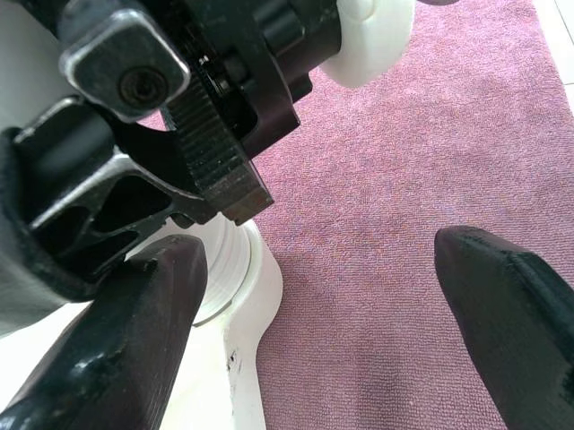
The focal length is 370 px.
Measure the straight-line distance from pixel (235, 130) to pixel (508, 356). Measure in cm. 7.1
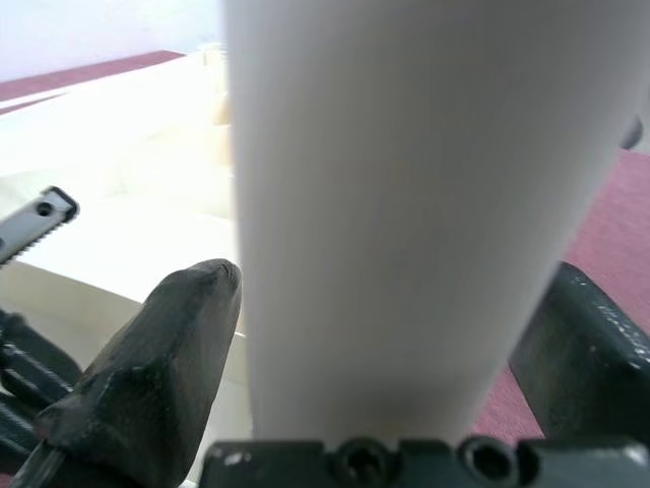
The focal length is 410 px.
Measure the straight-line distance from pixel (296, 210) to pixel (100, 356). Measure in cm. 3.8
